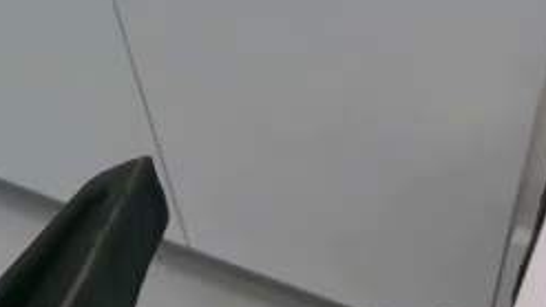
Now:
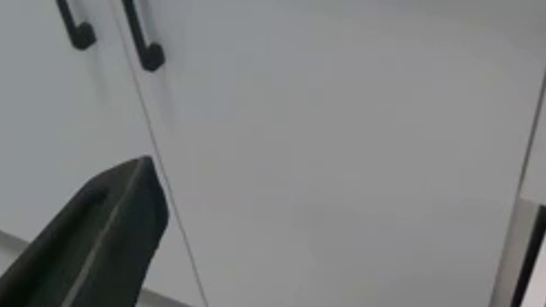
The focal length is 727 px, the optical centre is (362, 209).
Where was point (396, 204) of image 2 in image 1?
[404, 70]
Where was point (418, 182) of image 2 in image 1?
[431, 33]
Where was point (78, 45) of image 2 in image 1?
out of view
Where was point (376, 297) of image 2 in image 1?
[380, 207]
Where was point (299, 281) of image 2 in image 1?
[290, 195]
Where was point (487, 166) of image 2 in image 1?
out of view
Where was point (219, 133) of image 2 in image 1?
out of view
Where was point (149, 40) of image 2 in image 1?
out of view
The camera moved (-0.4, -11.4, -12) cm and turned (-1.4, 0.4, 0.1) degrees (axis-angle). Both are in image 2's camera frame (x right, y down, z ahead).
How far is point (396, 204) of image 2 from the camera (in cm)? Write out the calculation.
Match in image 1: (404, 70)
Lens distortion: small
With the camera's turn undone = (404, 70) rotated by (1.4, -0.4, -0.1) degrees = (399, 51)
Shift in y = 51 - 204 = -153 px
Pixels from centre = 51 - 209 = -158 px
Depth = (focal length · move down - pixels from centre · move ahead) / shift = (727 · (-11.4) - (-158) · (-12)) / (-153) = (-8287.8 - 1896) / (-153) = -10183.8 / (-153) = 66.6 cm
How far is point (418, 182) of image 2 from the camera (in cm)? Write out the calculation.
Match in image 1: (431, 33)
Lens distortion: small
With the camera's turn undone = (431, 33) rotated by (1.4, -0.4, -0.1) degrees = (426, 14)
Shift in y = 14 - 182 = -168 px
Pixels from centre = 14 - 209 = -195 px
Depth = (focal length · move down - pixels from centre · move ahead) / shift = (727 · (-11.4) - (-195) · (-12)) / (-168) = (-8287.8 - 2340) / (-168) = -10627.8 / (-168) = 63.3 cm
